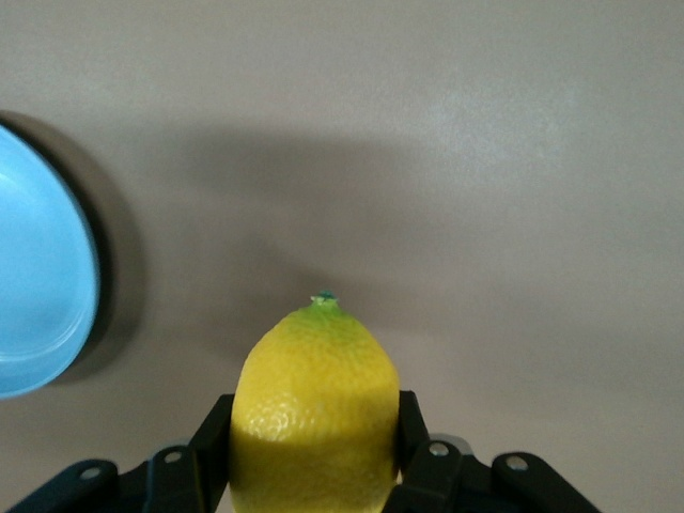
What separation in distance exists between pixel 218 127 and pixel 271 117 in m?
0.034

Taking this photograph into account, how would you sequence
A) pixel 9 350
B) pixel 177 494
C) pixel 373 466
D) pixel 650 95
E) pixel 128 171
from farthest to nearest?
pixel 9 350, pixel 128 171, pixel 650 95, pixel 373 466, pixel 177 494

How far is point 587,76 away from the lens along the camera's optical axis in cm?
22.5

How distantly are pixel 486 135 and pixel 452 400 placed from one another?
17.4cm

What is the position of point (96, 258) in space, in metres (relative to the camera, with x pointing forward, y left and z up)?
(0.255, 0.154, 0.000)

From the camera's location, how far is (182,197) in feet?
0.867

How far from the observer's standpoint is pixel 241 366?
0.292 m

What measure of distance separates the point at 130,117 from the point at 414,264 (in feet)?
0.652

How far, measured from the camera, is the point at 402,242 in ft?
0.846

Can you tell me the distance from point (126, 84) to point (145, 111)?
0.062 feet

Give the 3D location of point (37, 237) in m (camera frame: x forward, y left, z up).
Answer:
(0.273, 0.204, 0.014)

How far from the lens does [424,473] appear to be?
0.102m

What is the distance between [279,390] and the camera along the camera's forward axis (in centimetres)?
12.3

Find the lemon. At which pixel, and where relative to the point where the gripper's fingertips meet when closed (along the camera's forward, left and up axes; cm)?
[316,412], offset (-4.6, -0.3, 1.6)

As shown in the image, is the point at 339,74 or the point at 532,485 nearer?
the point at 532,485

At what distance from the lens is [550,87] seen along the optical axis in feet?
0.748

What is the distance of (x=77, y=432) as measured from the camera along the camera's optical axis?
0.320m

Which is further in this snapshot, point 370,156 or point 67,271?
point 67,271
